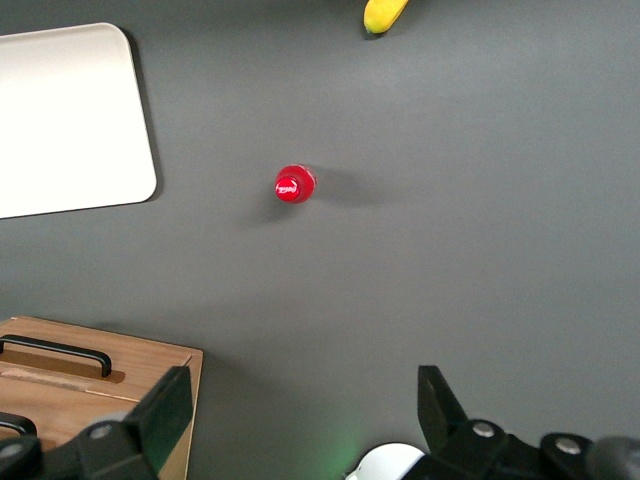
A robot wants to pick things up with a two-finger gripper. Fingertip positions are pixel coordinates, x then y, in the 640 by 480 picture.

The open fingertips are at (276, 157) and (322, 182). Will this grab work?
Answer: No

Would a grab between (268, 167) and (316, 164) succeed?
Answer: No

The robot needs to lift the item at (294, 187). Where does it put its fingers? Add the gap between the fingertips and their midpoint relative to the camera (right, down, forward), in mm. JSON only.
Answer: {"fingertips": [[284, 162], [306, 206]], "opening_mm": 65, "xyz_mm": [-39, -75, 518]}

